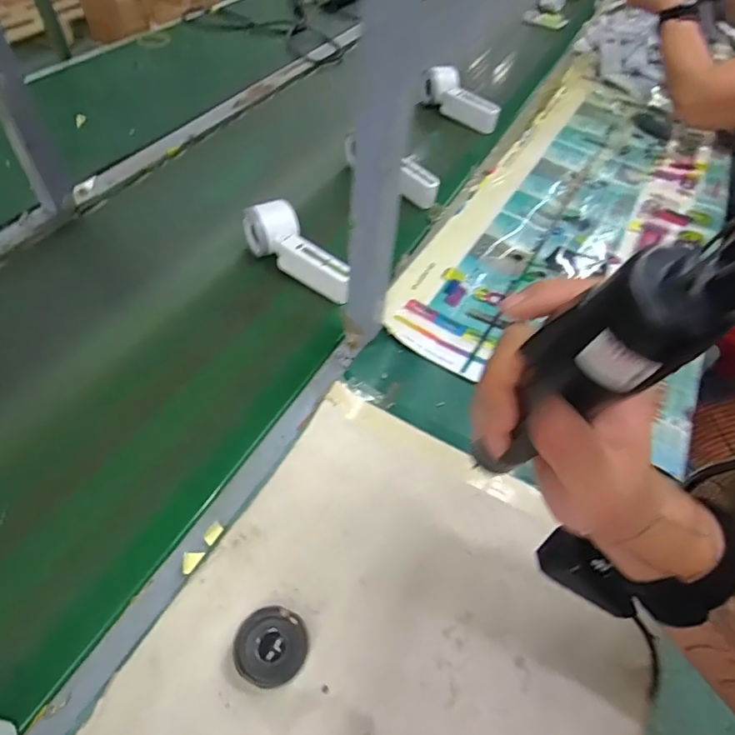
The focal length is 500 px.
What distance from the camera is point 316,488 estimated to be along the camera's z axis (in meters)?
0.423

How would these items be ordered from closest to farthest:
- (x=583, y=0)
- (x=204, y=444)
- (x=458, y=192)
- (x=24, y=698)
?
(x=24, y=698) < (x=204, y=444) < (x=458, y=192) < (x=583, y=0)

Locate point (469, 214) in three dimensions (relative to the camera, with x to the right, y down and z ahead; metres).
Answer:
(0.146, -0.218, 0.708)

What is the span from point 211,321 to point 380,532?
33.2cm

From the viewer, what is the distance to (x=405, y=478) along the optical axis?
0.445m

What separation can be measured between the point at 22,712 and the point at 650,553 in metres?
0.402

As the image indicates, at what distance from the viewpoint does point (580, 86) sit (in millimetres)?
1044

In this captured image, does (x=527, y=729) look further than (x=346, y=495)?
No

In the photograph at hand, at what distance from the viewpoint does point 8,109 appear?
545mm

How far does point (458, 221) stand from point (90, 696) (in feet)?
2.106

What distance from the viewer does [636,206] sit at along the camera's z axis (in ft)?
2.550

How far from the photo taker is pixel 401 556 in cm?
40.2

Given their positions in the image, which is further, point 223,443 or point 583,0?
point 583,0

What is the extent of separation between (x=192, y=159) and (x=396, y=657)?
738 millimetres

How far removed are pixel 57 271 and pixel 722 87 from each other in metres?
1.133

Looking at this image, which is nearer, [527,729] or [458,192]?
[527,729]

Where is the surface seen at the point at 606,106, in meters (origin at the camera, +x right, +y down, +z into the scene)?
(0.475, -0.520, 0.986)

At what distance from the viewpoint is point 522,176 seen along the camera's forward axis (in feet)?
2.598

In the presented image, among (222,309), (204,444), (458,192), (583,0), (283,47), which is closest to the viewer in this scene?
(204,444)

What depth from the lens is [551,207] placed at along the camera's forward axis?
2.493 ft

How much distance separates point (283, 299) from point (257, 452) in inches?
8.73

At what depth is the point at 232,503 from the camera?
0.413m

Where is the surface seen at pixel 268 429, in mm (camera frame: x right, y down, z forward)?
(-93, 58, 465)
